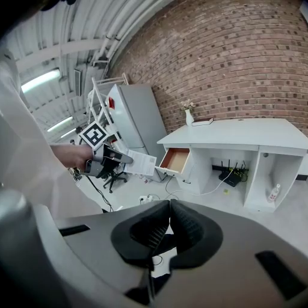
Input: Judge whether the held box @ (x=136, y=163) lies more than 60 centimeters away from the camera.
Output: No.
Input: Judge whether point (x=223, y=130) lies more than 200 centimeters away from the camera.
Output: No.
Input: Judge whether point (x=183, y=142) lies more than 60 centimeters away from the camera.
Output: Yes.
